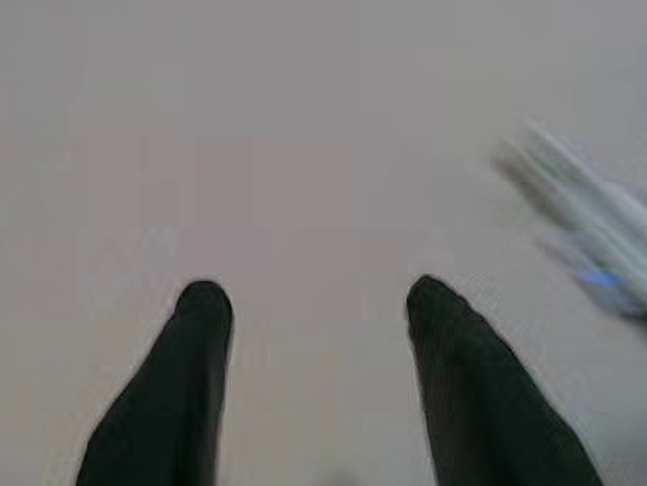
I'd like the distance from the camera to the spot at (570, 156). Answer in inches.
11.4 in
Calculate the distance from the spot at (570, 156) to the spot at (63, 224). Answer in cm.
25.5 cm
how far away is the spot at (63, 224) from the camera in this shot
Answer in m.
0.294 m
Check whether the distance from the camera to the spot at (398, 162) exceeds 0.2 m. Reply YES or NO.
YES
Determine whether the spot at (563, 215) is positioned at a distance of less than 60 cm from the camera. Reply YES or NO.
YES
